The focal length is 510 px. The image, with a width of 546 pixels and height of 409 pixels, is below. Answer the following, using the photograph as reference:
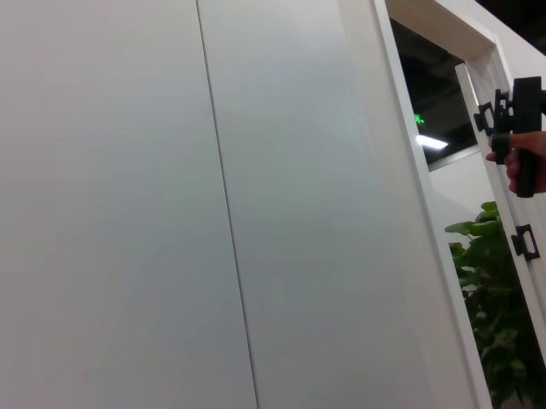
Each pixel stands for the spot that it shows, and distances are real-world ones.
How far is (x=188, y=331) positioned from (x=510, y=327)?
10.655 feet

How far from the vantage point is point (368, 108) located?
125.6 centimetres

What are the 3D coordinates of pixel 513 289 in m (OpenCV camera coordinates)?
(1.528, 0.546, 3.401)

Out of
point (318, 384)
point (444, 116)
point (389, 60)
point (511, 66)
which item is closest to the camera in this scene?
point (318, 384)

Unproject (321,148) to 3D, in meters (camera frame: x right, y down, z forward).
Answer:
(0.085, -0.115, 1.039)

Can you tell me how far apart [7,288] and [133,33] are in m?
0.406

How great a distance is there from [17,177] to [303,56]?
2.237 ft

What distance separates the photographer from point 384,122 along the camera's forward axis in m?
1.307

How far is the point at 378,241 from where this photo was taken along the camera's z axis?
110.6 centimetres

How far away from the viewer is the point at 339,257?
97.4cm

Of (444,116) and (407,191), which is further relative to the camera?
(444,116)

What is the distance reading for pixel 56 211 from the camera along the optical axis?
1.924 feet

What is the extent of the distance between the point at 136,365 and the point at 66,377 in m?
0.083

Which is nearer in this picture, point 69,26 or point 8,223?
point 8,223

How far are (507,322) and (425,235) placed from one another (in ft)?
8.255

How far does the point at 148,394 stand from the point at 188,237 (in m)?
0.209

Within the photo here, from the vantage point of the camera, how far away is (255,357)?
744 millimetres

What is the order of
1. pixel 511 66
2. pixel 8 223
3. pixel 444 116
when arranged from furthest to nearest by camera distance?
1. pixel 444 116
2. pixel 511 66
3. pixel 8 223

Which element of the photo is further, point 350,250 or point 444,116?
point 444,116

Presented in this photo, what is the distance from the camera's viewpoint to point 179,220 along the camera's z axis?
0.713m

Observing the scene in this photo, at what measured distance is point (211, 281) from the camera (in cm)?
72.3

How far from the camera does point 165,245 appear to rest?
0.683 m

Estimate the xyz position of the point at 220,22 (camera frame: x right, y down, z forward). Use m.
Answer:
(-0.102, -0.321, 0.911)
